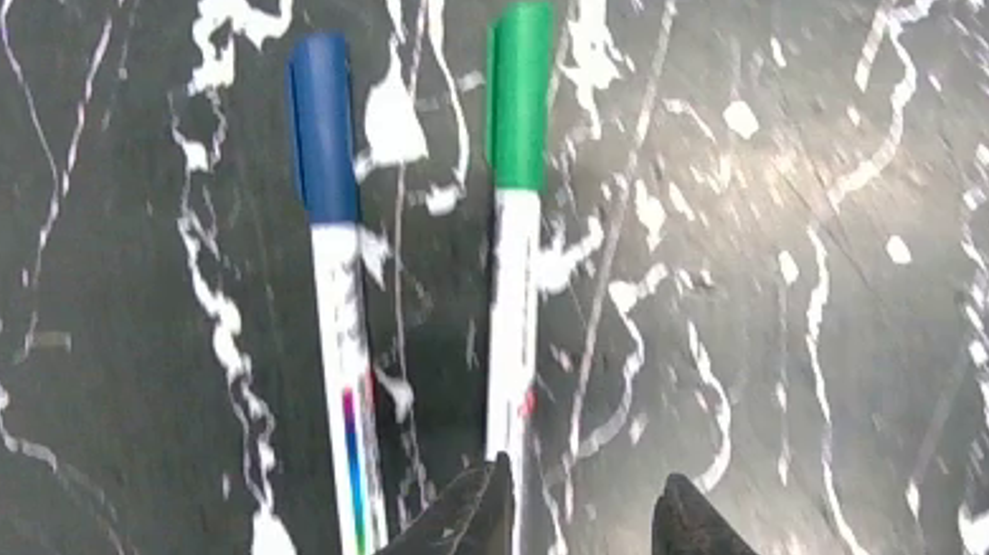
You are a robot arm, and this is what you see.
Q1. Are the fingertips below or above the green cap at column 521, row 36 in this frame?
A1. below

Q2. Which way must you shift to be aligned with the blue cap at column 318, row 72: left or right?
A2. left

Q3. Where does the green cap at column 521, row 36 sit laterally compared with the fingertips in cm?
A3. 1.4 centimetres left

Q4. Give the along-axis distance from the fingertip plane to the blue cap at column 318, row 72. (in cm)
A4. 10.5 centimetres

